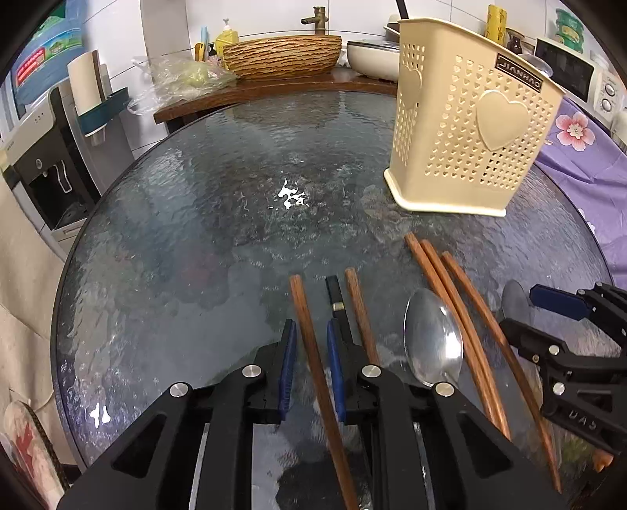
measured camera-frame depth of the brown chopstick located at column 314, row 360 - 11.9 cm
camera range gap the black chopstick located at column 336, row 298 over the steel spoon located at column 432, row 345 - 3.4 cm
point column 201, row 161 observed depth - 25.4 cm
